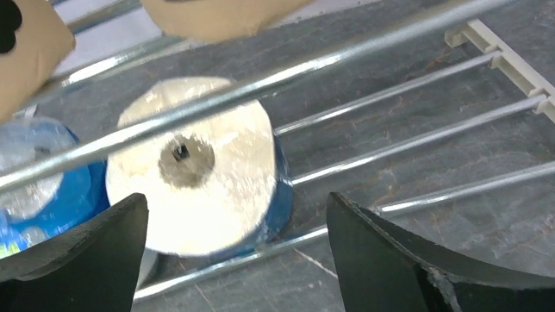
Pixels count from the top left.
With x increasing rightward in the image, would sorting the list [the roll at (208, 170), the shelf rod at (446, 16)] by ascending x leave it unchanged?
(A) no (B) yes
=> (B)
Counting items across the picture from one side, which side, right or left, should you count from for the roll at (208, 170) to be counted before the shelf rod at (446, 16)?
(A) right (B) left
=> (B)
